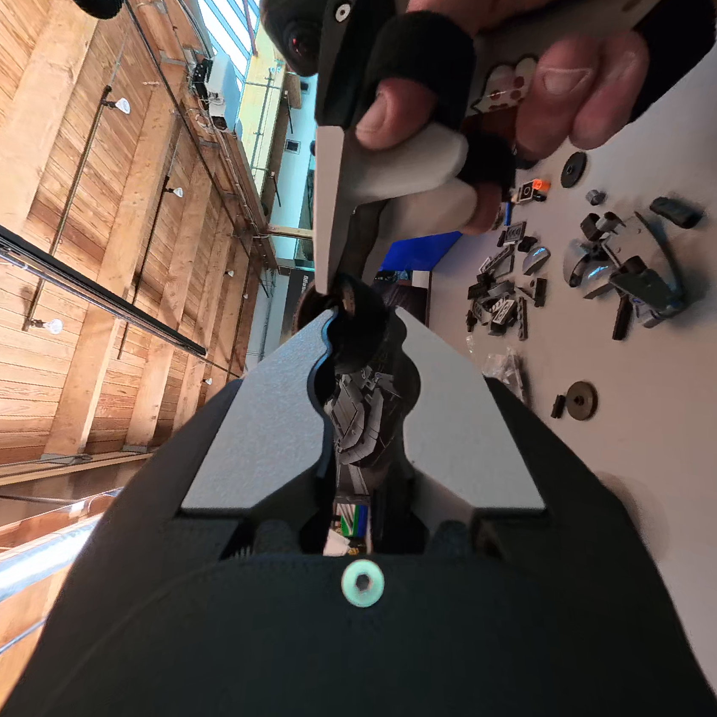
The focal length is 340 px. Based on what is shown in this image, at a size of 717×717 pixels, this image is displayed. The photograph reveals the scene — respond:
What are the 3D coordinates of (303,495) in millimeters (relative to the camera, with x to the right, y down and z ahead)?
(-11, 27, 70)

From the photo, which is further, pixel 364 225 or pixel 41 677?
pixel 364 225

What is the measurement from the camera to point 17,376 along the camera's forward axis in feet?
9.19

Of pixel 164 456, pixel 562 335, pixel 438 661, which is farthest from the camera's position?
pixel 562 335

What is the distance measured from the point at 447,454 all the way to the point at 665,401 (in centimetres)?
15.1

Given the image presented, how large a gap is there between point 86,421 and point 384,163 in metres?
4.08

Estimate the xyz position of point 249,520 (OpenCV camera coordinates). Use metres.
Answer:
(-0.019, 0.029, 0.064)

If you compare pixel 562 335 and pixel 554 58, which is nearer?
pixel 554 58

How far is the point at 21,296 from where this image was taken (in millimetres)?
2731

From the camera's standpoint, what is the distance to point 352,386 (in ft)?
2.00

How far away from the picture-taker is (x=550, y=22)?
0.12 meters

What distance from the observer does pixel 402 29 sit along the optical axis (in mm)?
108

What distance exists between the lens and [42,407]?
308.2 centimetres

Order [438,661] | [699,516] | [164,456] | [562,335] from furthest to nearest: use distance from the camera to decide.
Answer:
[562,335], [699,516], [164,456], [438,661]

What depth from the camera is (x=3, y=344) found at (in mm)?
2653

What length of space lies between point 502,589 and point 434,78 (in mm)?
141

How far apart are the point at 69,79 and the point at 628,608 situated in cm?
389.7

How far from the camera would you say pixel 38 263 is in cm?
232.7

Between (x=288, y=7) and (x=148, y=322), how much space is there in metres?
4.20

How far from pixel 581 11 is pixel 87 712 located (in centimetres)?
20.2

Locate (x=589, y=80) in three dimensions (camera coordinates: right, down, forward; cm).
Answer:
(7.7, -9.3, 10.9)

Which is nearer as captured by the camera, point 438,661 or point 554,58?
point 438,661

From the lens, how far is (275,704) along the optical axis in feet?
0.13
